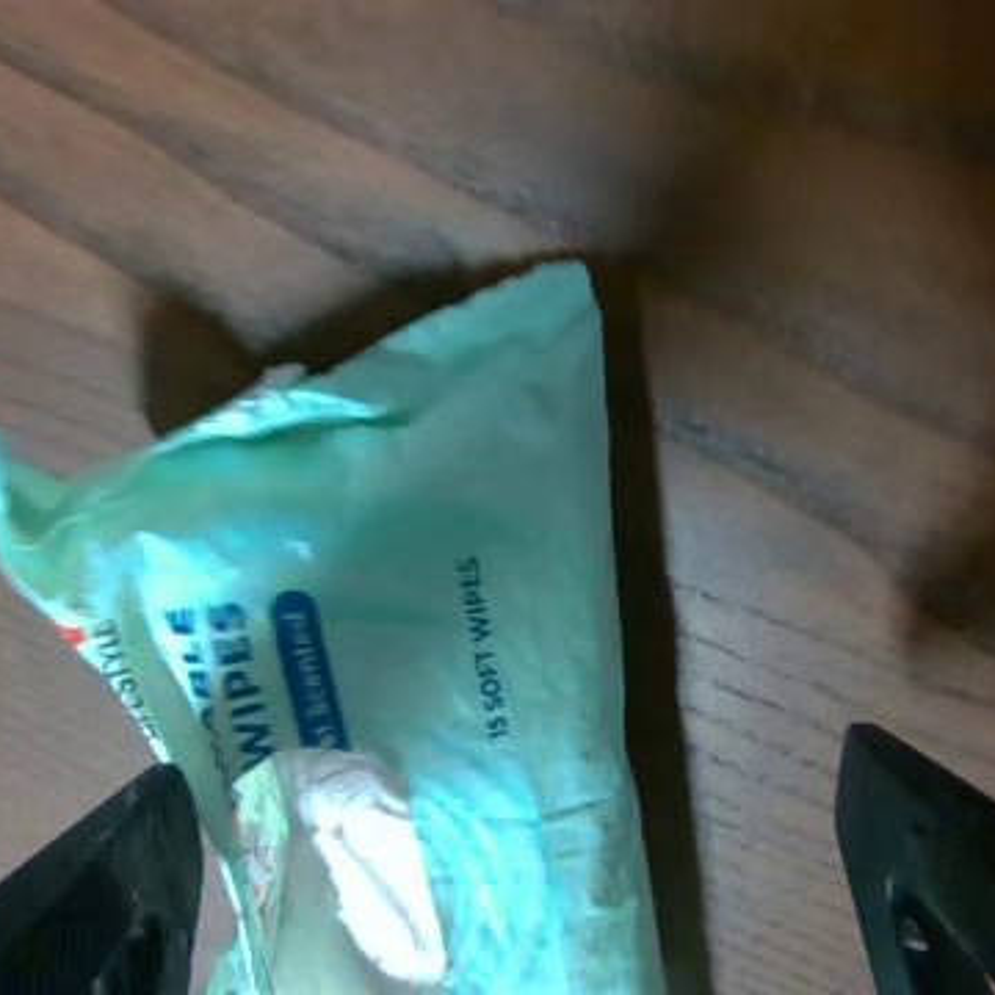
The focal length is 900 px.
(1) How much does the wrist need to advance for the fingertips to be even with the packet, in cm? No need to be exact.
Solution: Approx. 1 centimeter.
(2) Give me the side offset to the packet, measured from the fingertips. I need it in cm. No need to be exact.
Solution: Just about 2 centimeters to the left.
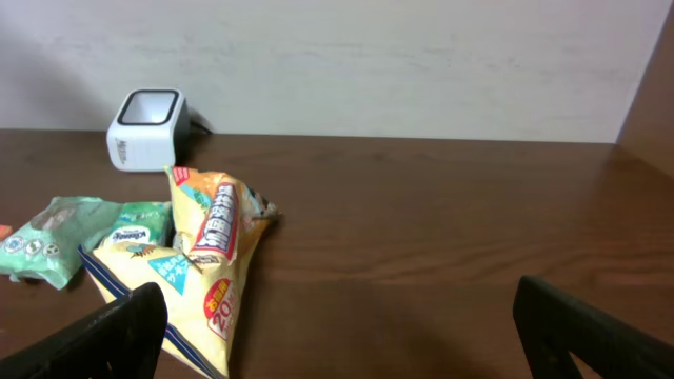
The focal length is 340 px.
(3) How much does the wrist need to advance for the fingertips to be even with the packet at (38,251), in cm? No need to be exact.
Solution: Approx. 17 centimeters.
(4) Give me the side offset to the packet at (38,251), measured from the fingertips. I need it in cm. No need to be exact.
Solution: Just about 25 centimeters to the left.
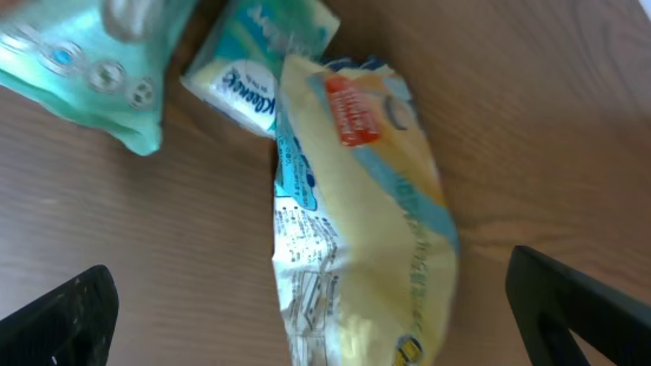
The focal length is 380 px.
(5) How much does the wrist need to advance for the fingertips to be even with the packet at (275,23), in cm? No need to be exact.
Solution: Approx. 12 centimeters.
